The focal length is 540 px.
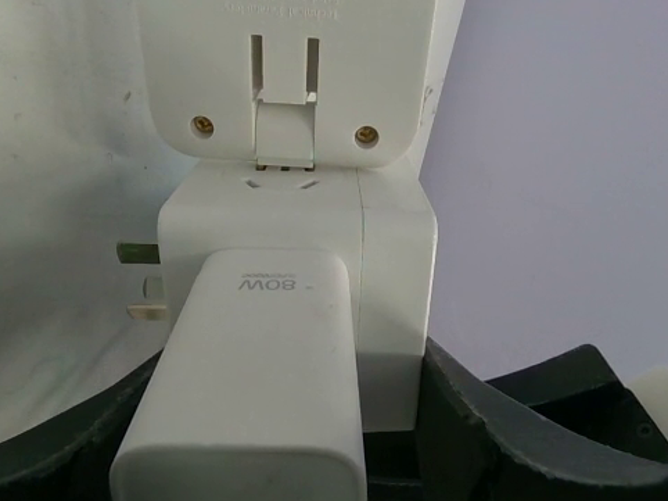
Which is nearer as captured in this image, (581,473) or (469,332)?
(581,473)

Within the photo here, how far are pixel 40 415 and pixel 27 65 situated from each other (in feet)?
0.321

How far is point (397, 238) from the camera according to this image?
0.375 ft

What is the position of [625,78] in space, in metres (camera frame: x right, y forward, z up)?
(0.368, 0.679, 0.217)

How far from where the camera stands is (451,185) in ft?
2.402

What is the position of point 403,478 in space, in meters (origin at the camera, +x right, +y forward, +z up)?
(0.021, 0.161, -0.068)

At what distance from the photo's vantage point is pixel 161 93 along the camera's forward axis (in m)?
0.117

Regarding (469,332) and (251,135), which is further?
(469,332)

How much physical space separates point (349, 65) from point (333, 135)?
16 mm

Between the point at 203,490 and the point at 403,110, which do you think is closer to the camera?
the point at 203,490

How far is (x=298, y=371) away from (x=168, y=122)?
0.068 m

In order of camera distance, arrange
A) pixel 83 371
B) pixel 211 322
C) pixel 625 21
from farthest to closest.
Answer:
pixel 625 21
pixel 83 371
pixel 211 322

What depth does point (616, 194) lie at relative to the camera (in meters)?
0.679

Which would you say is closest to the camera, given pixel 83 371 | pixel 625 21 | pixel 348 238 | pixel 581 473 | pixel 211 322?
pixel 581 473

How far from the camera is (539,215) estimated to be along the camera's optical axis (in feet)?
2.304

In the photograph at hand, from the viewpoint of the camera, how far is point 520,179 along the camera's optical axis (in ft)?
2.328

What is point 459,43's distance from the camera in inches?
28.87

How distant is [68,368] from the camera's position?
0.163 metres

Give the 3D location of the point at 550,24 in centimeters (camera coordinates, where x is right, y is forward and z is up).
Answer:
(28.3, 70.4, 29.5)

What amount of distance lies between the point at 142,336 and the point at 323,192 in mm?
109

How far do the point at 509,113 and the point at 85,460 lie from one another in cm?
72.3

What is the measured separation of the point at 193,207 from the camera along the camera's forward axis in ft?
0.375

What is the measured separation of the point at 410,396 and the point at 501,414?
1.44 inches
